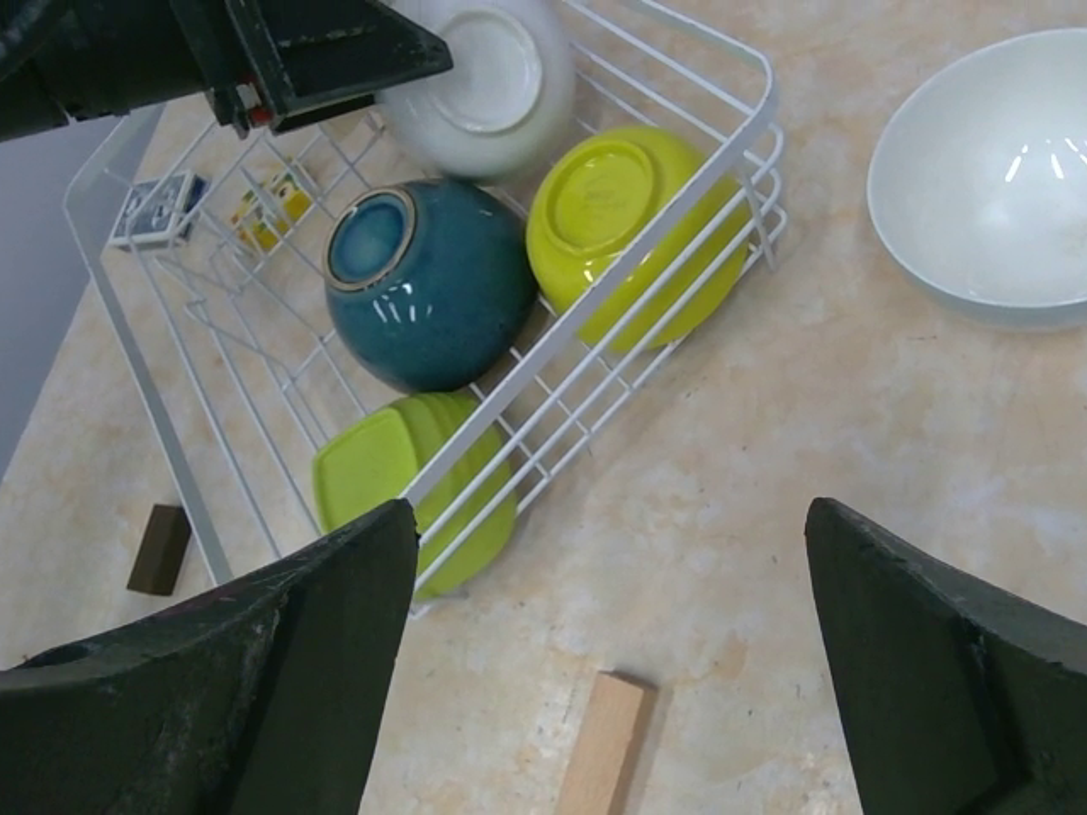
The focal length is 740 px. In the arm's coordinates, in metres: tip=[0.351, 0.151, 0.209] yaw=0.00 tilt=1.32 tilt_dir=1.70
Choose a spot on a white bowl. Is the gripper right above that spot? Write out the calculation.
White bowl: pixel (1057, 162)
Where the gripper would land: (817, 629)
Offset right in the image ≈ 0.124 m
Offset up in the image ≈ 0.174 m
Image right, in the arm's axes = (cos(yaw), sin(yaw)) = (cos(0.00), sin(0.00)) = (1.000, 0.000)
Image up, in the arm's axes = (-sin(yaw), cos(yaw)) = (0.000, 1.000)
Move = offset right * image right + offset up * image up = 0.124 * (1.000, 0.000) + 0.174 * (0.000, 1.000) = (0.124, 0.174) m
Target = tip + move = (0.351, 0.151) + (0.124, 0.174) = (0.475, 0.325) m
Length of the move = sqrt(0.124^2 + 0.174^2) = 0.214 m
Lined up (within 0.02 m)? 0.214 >= 0.02, so no
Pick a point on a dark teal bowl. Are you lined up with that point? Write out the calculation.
Dark teal bowl: pixel (432, 289)
Where the gripper would land: (817, 629)
Offset right in the image ≈ -0.152 m
Offset up in the image ≈ 0.158 m
Image right, in the arm's axes = (cos(yaw), sin(yaw)) = (cos(0.00), sin(0.00)) = (1.000, 0.000)
Image up, in the arm's axes = (-sin(yaw), cos(yaw)) = (0.000, 1.000)
Move = offset right * image right + offset up * image up = -0.152 * (1.000, 0.000) + 0.158 * (0.000, 1.000) = (-0.152, 0.158) m
Target = tip + move = (0.351, 0.151) + (-0.152, 0.158) = (0.199, 0.309) m
Length of the move = sqrt((-0.152)^2 + 0.158^2) = 0.219 m
Lined up (within 0.02 m)? 0.219 >= 0.02, so no
